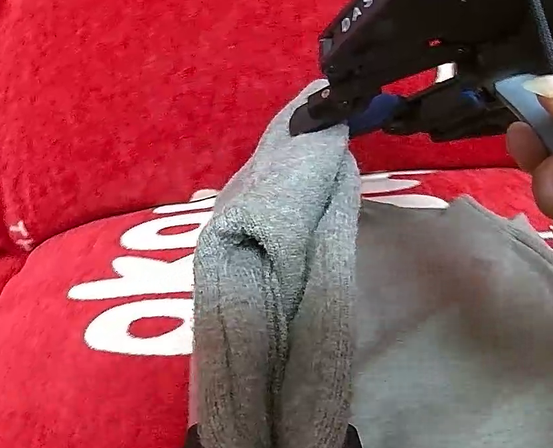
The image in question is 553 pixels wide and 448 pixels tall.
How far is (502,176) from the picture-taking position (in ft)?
1.46

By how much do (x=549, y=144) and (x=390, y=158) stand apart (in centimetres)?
34.2

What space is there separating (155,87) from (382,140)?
0.774 ft

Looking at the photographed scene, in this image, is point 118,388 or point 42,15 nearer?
point 118,388

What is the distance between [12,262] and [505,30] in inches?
22.56

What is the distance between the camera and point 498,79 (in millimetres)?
131

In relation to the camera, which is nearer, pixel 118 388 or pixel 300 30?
pixel 118 388

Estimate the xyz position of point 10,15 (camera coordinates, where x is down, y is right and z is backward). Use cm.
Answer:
(-24.4, -28.7, -34.1)

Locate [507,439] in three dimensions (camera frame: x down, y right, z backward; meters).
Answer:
(0.114, 0.130, -0.178)

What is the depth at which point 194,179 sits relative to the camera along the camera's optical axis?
43.0 cm

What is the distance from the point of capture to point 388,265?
29.5cm

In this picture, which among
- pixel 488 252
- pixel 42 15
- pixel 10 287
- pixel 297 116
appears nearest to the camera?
pixel 297 116

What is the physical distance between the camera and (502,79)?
0.422 feet

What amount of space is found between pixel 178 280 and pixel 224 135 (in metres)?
0.15

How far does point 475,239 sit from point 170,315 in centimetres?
25.5

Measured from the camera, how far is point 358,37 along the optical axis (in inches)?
5.75

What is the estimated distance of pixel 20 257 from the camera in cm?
47.8

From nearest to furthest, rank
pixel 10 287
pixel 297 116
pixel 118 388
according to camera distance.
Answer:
1. pixel 297 116
2. pixel 118 388
3. pixel 10 287

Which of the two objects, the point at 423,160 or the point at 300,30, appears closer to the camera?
the point at 300,30

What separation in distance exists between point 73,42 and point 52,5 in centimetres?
5.3

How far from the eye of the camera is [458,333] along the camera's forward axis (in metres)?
0.24

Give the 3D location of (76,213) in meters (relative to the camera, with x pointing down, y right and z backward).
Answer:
(-0.019, -0.233, -0.441)

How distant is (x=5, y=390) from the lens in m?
0.26
